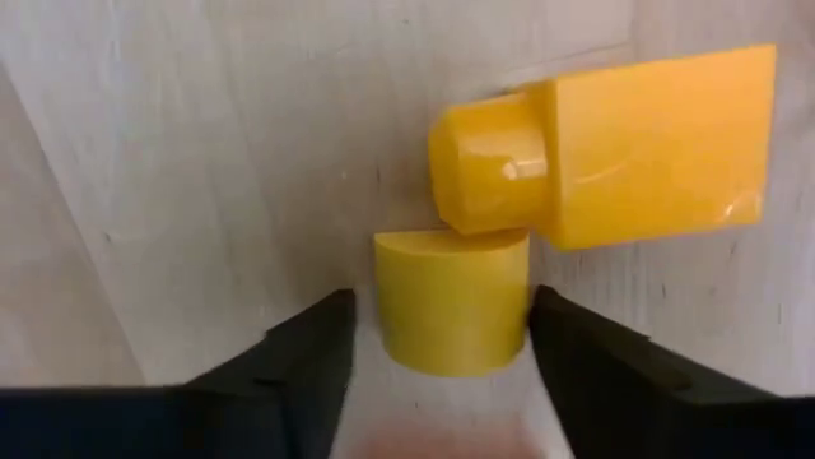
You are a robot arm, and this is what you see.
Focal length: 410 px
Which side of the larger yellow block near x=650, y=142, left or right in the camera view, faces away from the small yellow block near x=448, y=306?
right
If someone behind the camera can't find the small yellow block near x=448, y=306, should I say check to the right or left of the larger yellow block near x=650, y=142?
left
